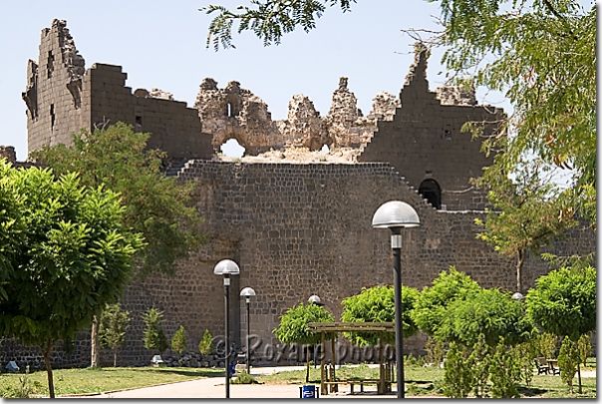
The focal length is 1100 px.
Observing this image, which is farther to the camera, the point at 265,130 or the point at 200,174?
the point at 265,130

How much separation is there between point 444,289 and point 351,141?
15.2 metres

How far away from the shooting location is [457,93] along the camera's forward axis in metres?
35.8

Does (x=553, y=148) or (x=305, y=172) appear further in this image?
(x=305, y=172)

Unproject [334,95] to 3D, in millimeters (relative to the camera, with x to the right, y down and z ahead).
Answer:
(1085, -3465, 35750)

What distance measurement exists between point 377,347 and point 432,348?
1.40m

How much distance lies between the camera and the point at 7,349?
80.2 ft

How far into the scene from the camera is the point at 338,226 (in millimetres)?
30422

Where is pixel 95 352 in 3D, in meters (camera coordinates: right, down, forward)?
(-4.72, 3.45, 25.23)

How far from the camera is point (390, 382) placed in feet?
64.1

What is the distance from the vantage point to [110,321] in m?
25.8

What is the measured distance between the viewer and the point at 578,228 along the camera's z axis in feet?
107

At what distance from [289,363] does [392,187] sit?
569 cm

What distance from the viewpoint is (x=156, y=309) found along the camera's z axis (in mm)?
28016

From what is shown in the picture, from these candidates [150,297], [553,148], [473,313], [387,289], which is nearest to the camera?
[553,148]

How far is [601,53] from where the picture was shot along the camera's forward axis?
32.2 ft

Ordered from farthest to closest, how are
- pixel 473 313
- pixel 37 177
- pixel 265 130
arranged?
pixel 265 130
pixel 473 313
pixel 37 177

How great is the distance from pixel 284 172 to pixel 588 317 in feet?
39.6

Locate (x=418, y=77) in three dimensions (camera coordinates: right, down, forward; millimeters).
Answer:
(3495, -3718, 32844)

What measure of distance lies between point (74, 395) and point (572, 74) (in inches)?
421

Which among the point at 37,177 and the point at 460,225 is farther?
the point at 460,225

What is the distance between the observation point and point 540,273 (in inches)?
1265

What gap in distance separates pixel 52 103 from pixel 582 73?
22.7 meters
